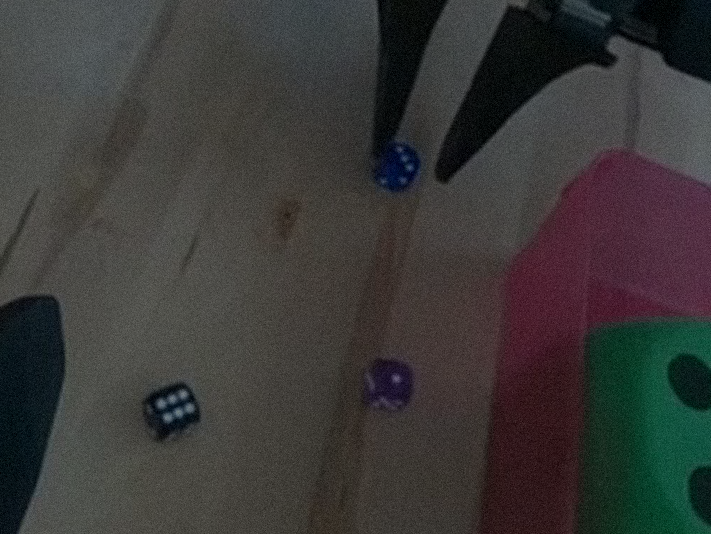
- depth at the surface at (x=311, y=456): 30.5 centimeters
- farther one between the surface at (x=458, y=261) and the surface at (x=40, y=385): The surface at (x=458, y=261)
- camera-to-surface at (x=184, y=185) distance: 32.8 centimeters
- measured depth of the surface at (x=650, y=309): 38.3 centimeters
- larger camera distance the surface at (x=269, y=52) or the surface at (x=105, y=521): The surface at (x=269, y=52)
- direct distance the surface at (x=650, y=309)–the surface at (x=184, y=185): 19.5 centimeters
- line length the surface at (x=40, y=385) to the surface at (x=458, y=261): 26.9 centimeters
